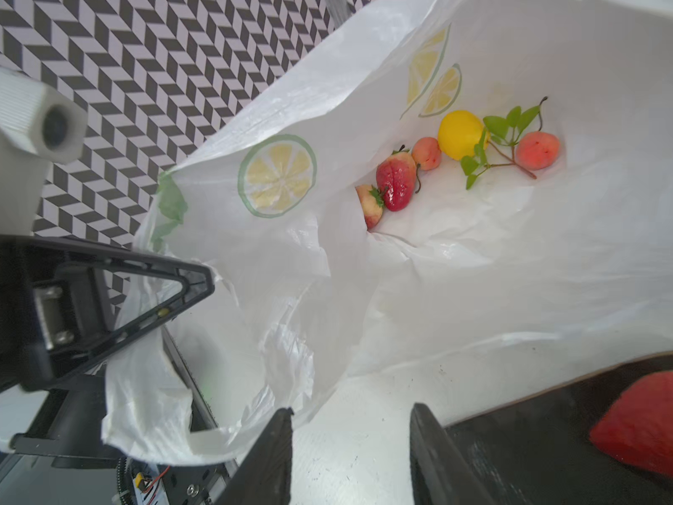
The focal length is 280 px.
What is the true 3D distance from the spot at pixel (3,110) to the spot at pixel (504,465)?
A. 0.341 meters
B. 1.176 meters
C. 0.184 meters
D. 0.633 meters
A
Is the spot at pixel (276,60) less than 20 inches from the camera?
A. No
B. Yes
A
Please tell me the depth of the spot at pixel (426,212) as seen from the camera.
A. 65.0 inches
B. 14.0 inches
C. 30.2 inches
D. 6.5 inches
B
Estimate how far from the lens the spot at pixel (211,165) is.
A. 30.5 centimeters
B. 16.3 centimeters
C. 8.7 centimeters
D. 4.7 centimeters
B
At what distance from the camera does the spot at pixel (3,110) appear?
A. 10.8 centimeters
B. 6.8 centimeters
A
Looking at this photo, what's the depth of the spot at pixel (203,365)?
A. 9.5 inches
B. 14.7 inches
B
